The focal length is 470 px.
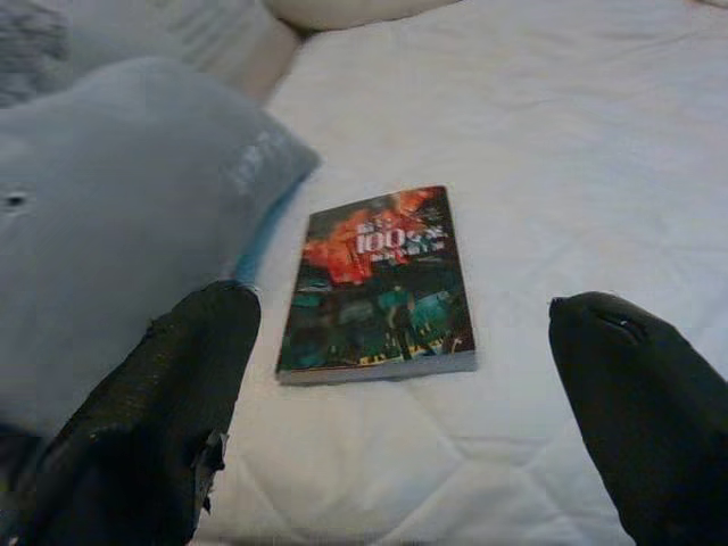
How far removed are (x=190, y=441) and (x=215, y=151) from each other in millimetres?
400

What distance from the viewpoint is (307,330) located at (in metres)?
0.373

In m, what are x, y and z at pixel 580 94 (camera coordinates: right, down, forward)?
(0.278, -0.236, 0.604)

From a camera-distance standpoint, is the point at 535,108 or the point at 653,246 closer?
the point at 653,246

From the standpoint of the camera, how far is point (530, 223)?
0.429m

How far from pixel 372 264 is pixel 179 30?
1.839ft

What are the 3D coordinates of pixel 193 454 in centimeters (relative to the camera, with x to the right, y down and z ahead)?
(-2.6, 2.7, 7.0)

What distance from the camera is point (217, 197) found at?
40.7cm

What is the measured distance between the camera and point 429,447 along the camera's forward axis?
307mm

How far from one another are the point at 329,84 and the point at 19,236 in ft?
2.192

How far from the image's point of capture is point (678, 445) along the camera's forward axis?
6.4cm

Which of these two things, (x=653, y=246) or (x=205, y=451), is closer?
(x=205, y=451)

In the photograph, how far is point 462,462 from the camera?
30.0 cm

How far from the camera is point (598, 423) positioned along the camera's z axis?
8.2 cm

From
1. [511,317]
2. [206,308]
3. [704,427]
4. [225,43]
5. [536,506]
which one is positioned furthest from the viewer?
[225,43]

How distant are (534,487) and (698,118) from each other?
0.448m

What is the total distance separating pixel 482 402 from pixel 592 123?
0.395 meters

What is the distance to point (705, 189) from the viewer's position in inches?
16.26

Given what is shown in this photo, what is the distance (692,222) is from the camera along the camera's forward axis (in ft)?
1.268

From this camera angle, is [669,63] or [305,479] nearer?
[305,479]

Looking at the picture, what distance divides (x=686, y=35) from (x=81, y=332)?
833 millimetres

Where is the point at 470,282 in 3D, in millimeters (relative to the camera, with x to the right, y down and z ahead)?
(85, 6, 388)

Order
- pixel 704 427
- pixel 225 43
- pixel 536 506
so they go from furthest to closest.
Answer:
pixel 225 43
pixel 536 506
pixel 704 427
